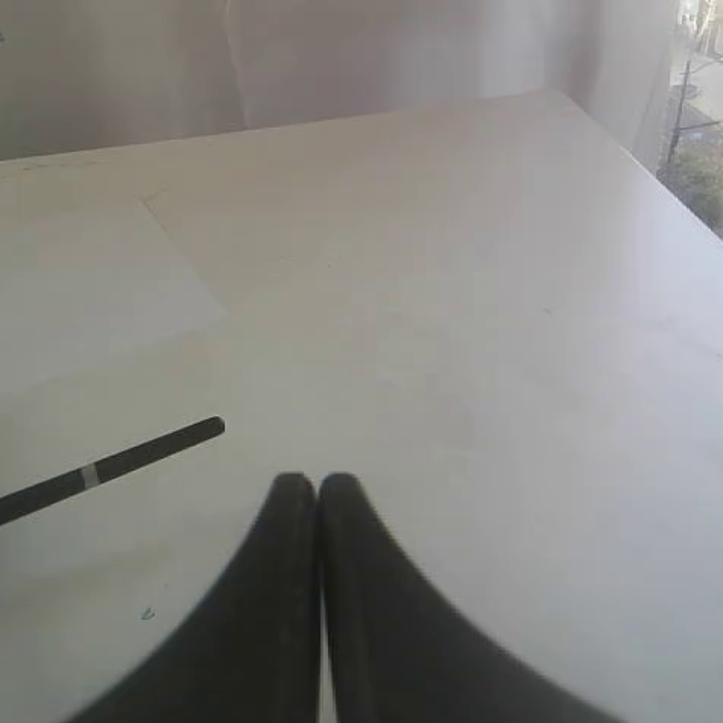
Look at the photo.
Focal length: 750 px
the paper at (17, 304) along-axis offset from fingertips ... 37 cm.
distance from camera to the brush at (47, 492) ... 30 cm.
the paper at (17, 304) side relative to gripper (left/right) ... Left.
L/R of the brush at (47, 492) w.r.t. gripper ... Left.
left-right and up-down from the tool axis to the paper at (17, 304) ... 18 cm left, 8 cm down.
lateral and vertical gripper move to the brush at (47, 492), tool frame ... 10 cm left, 9 cm down.
